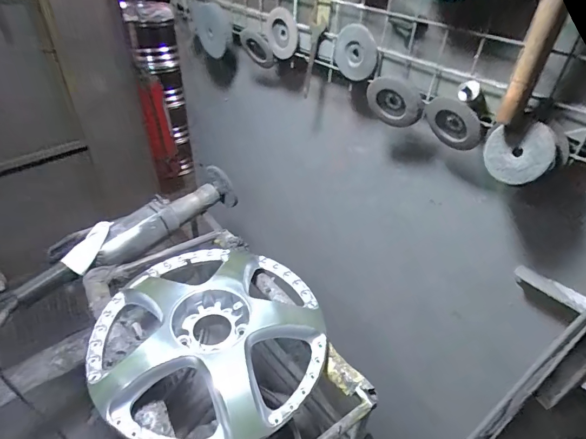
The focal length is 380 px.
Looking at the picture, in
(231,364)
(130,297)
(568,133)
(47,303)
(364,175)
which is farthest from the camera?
(47,303)

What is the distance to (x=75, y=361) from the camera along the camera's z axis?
4.320ft

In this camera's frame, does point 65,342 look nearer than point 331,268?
No

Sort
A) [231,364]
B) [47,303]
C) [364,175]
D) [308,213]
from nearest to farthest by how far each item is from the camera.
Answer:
[231,364] < [364,175] < [308,213] < [47,303]

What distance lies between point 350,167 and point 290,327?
0.384 m

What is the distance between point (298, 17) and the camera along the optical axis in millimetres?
713

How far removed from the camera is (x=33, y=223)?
1.469 metres

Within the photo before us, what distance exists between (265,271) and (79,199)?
3.194 ft

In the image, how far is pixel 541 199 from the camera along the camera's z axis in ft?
1.845

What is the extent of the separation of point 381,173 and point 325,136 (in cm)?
18.5

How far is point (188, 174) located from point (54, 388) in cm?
136.8

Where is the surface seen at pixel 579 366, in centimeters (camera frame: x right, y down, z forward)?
(43.9, 22.6, 58.4)

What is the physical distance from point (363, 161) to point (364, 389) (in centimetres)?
44.2

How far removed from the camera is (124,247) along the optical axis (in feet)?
2.779

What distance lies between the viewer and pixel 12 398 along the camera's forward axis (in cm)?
122.8

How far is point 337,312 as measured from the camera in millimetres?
1056

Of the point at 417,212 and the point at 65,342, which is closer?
the point at 417,212

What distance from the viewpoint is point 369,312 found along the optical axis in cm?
100.9

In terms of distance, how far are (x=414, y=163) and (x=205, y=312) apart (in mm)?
483

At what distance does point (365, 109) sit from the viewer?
27.52 inches

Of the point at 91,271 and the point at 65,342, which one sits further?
the point at 65,342

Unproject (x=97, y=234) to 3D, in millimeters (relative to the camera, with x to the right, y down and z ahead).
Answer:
(-429, 33, 840)

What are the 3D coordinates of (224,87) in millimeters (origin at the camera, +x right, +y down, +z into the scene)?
(-186, -358, 1034)
